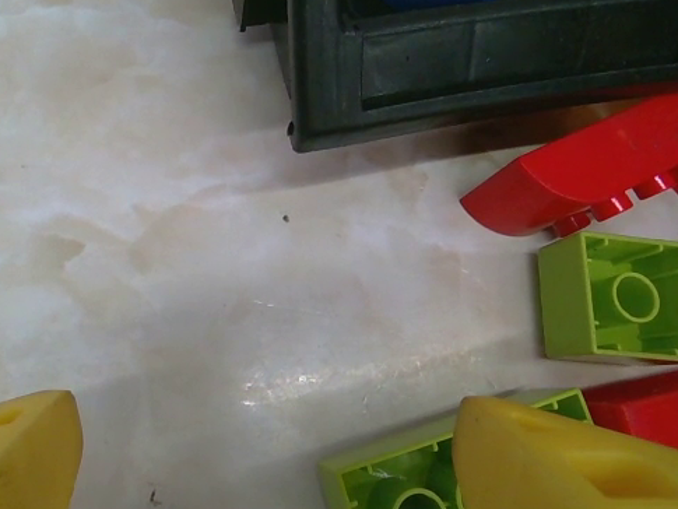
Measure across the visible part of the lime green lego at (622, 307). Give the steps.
Real size: about 3.2 cm
Endpoints: (622, 237), (622, 360)
Apparent size = 360 - 237 = 123 px
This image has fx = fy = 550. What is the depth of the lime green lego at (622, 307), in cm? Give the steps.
Distance = focal length * real size / apparent size = 550 * 3.2 / 123 = 14.3 cm
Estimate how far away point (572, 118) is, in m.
0.180
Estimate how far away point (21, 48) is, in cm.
16.3
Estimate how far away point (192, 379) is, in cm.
14.2
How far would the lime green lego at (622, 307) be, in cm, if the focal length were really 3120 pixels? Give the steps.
Distance = focal length * real size / apparent size = 3120 * 3.2 / 123 = 81.2 cm
